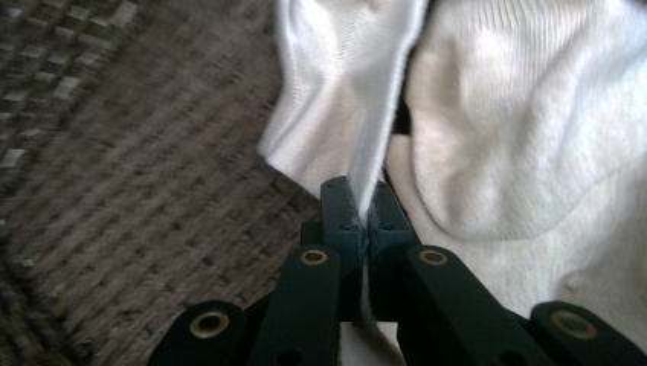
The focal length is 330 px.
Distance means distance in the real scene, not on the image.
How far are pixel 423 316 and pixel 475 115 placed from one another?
0.266ft

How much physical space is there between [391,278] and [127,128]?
0.161m

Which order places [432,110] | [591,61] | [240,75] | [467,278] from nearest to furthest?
1. [467,278]
2. [591,61]
3. [432,110]
4. [240,75]

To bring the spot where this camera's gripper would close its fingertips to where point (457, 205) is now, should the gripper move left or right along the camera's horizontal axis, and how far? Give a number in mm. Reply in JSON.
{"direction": "right", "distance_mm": 36}

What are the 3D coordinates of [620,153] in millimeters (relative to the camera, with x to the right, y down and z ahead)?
(93, -9, 103)

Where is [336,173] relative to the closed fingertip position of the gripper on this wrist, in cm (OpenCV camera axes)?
(-0.5, -1.1, 1.6)

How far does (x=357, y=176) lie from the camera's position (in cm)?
11.0

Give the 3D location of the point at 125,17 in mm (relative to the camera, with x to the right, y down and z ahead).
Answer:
(-100, -84, 166)

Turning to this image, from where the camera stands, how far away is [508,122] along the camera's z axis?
110 mm

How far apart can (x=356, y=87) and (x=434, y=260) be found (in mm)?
80

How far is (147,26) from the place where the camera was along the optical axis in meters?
0.171

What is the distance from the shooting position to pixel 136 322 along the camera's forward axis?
0.170 meters

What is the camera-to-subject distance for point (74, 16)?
149mm

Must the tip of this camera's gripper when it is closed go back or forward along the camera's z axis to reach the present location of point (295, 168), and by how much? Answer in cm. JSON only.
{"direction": "forward", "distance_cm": 2.8}

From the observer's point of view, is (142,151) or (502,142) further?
(142,151)

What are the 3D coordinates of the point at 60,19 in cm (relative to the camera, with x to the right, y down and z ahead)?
(-11.7, -7.3, 14.6)

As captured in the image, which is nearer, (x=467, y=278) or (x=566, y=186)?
(x=467, y=278)

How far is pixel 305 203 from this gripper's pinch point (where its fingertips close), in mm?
41

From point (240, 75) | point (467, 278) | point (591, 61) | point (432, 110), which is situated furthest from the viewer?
point (240, 75)

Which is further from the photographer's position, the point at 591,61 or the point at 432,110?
the point at 432,110

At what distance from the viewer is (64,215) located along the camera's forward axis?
0.182 metres

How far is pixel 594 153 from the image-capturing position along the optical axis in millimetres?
103

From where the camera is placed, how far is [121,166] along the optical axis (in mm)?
174

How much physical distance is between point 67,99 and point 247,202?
0.117 m

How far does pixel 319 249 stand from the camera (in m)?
0.076

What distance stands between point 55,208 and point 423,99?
20.1 centimetres

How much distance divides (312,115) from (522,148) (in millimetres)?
77
